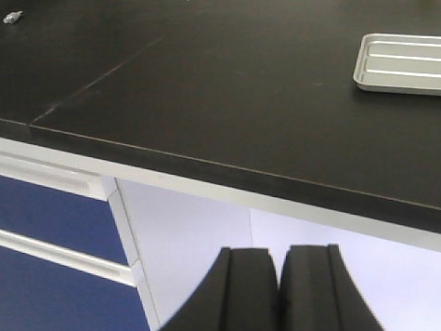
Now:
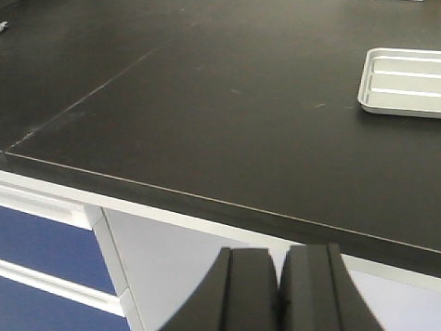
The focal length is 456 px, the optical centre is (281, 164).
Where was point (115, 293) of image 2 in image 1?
[127, 263]
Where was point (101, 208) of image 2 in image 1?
[115, 180]
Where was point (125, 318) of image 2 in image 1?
[136, 288]
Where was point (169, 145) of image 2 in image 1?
[180, 119]
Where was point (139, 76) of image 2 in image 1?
[150, 59]
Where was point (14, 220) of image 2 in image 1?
[32, 195]
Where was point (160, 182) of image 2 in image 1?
[173, 150]
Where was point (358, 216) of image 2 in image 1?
[353, 176]
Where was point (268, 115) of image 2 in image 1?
[271, 93]
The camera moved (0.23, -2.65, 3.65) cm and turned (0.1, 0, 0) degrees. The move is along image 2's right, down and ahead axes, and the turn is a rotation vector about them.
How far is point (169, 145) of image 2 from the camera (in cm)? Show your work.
In image 1: (180, 119)
Lens distortion: small
With the camera's turn undone = (180, 119) rotated by (-0.1, 0, 0) degrees = (180, 120)
Parallax in y = 120 − 145 = -25 px
Pixels from centre = 120 − 164 = -44 px
Depth = (focal length × move down − pixels from centre × move ahead) / parallax = (456 × (-2.65) − (-44) × 3.65) / (-25) = (-1208.4 − (-160.6)) / (-25) = -1047.8 / (-25) = 41.9 cm
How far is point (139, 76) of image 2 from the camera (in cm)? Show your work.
In image 1: (150, 59)
Lens distortion: small
With the camera's turn undone = (150, 59) rotated by (-0.1, 0, 0) degrees = (150, 60)
Parallax in y = 60 − 76 = -16 px
Pixels from centre = 60 − 164 = -104 px
Depth = (focal length × move down − pixels from centre × move ahead) / parallax = (456 × (-2.65) − (-104) × 3.65) / (-16) = (-1208.4 − (-379.6)) / (-16) = -828.8 / (-16) = 51.8 cm
